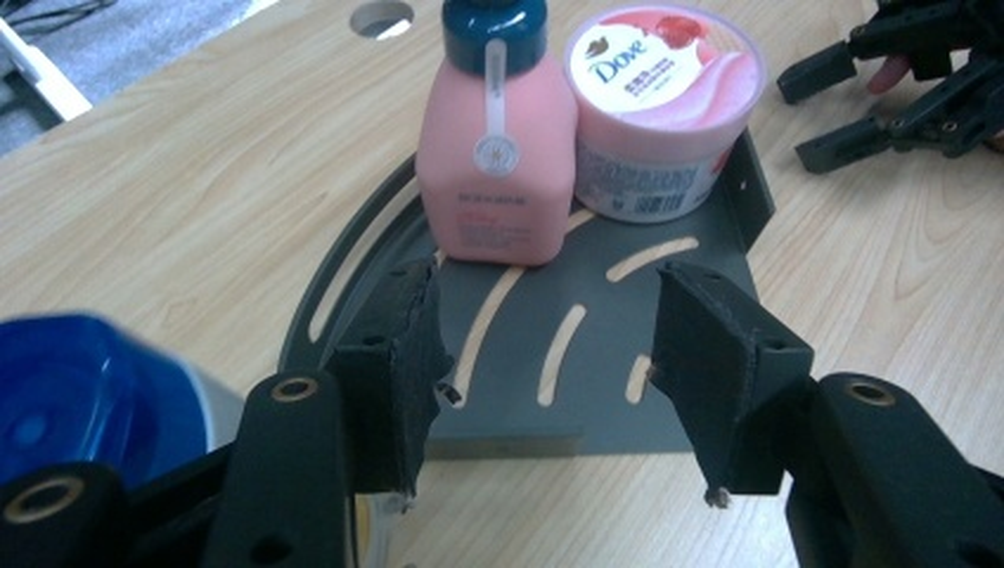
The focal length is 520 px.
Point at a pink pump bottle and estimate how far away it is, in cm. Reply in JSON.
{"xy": [498, 152], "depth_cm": 20.1}
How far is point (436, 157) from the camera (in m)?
0.214
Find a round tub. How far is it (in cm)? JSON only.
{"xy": [664, 107], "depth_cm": 23.4}
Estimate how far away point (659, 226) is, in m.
0.287
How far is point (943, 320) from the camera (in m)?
0.254
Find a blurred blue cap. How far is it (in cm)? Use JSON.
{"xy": [84, 401], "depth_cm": 7.5}
